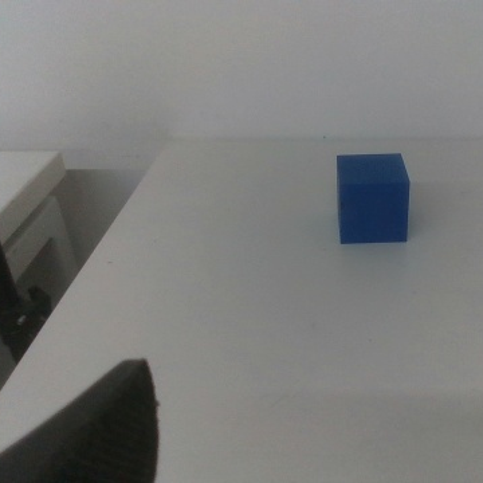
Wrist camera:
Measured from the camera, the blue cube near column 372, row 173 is 44 centimeters away.
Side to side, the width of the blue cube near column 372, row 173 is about 5 centimeters.
